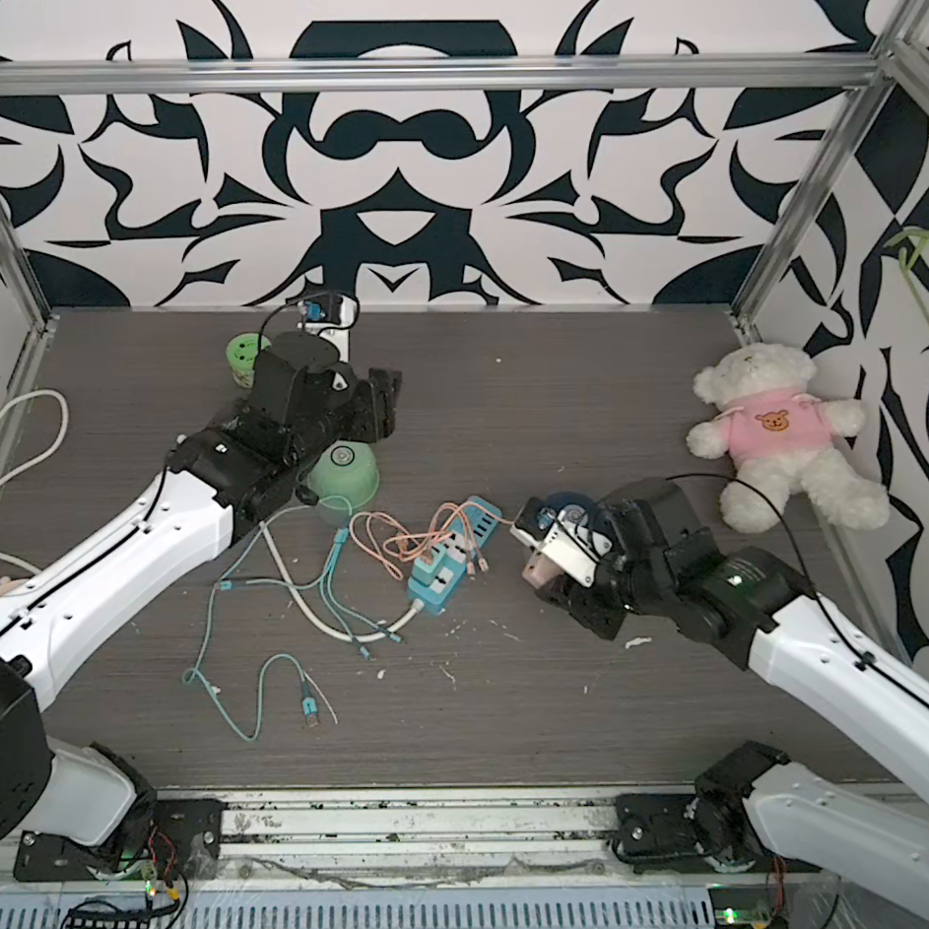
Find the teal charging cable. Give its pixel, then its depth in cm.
(304, 544), 94.7 cm
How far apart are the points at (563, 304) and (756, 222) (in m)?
0.311
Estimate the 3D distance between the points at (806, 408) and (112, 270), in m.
1.031
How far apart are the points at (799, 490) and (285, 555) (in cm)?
66.4
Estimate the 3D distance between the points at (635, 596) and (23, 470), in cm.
79.6
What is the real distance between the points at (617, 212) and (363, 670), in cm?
75.6
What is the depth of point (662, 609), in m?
0.645
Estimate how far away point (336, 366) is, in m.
0.604
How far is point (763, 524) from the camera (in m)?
0.914
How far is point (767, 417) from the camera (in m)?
0.992
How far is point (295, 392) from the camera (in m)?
0.579
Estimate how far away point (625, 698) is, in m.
0.849
